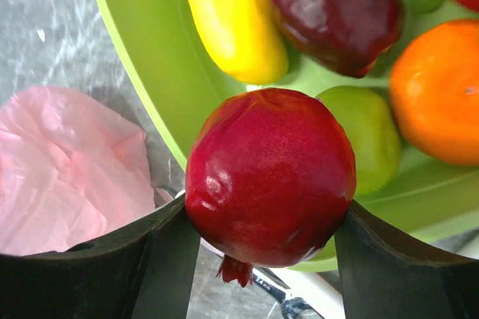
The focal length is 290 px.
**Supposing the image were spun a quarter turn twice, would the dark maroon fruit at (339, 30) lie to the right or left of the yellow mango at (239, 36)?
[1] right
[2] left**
2

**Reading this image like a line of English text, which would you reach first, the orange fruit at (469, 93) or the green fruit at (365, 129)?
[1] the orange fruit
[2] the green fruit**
2

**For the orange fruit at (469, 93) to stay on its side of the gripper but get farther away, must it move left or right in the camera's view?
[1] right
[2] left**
1

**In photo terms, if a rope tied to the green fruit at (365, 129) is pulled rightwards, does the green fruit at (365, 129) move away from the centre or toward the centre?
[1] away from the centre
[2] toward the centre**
1

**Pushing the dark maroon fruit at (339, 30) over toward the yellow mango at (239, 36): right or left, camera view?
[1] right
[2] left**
2

